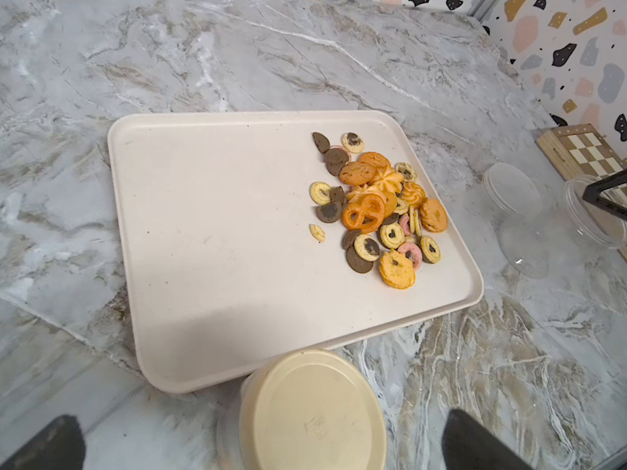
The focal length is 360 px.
The alignment correction needed for the beige-capped jar in the gripper frame is 2.6 cm right and 9.1 cm down.
The remaining forward travel before the fingers are even with the beige-capped jar is 6.4 cm.
